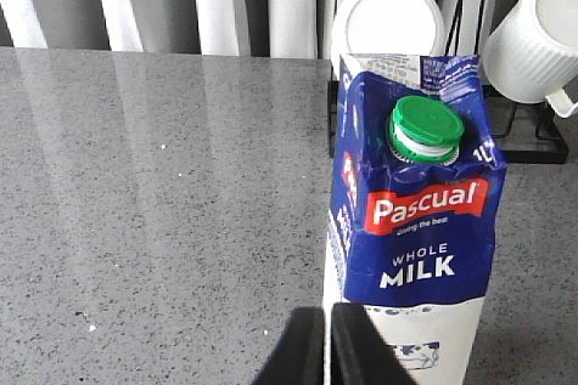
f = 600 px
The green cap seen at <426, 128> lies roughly 14 cm from the fingertips.
